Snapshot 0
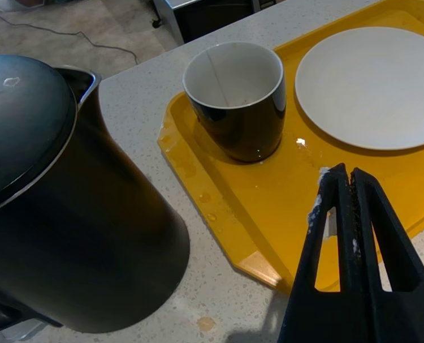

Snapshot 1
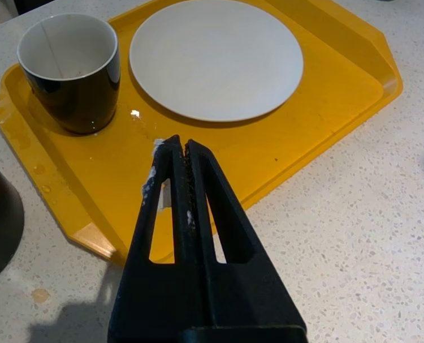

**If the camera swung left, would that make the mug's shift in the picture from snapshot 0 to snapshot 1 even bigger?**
no

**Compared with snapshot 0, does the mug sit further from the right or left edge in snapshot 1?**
right

